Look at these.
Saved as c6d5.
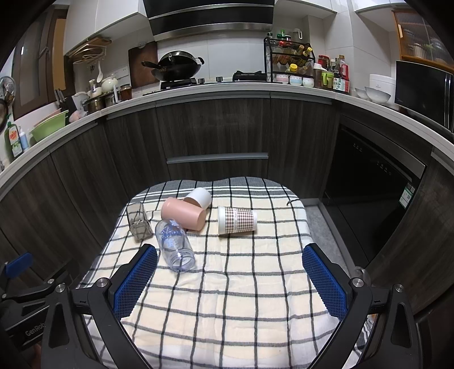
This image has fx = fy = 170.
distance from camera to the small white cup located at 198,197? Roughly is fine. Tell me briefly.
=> The small white cup located at 198,197 sits about 47 centimeters away.
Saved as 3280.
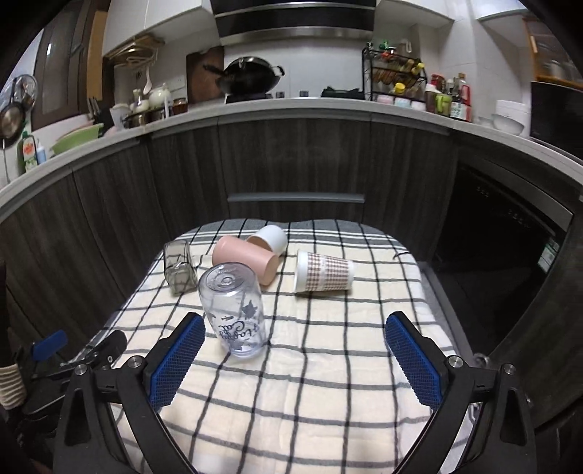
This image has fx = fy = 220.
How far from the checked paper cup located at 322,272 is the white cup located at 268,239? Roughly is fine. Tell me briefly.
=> About 13 centimeters.
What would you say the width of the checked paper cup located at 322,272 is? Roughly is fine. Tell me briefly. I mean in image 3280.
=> I'd estimate 6 centimeters.
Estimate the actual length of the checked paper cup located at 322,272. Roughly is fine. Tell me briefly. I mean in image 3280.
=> That's around 10 centimeters.
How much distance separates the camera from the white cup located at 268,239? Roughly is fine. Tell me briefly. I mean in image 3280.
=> It's roughly 41 centimeters from the lens.
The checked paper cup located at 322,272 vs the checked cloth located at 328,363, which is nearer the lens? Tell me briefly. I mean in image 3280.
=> The checked cloth is closest.
